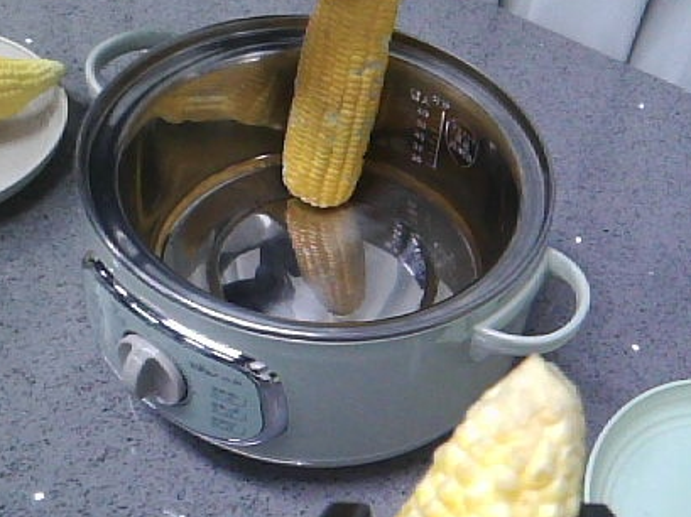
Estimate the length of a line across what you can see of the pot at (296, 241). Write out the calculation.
Real span ~ 22.3 cm
Opposite edges: (88, 255), (548, 225)
Span in pixels = sqrt((548 - 88)**2 + (255 - 225)**2) = 461 px
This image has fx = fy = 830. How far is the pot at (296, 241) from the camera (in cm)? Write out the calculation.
Depth = focal length * real span / span in pixels = 830 * 22.3 / 461 = 40.1 cm
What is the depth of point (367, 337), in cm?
37.0
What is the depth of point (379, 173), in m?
0.534
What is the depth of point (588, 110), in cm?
71.3
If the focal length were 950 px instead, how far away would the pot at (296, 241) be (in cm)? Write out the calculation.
Depth = focal length * real span / span in pixels = 950 * 22.3 / 461 = 46.0 cm
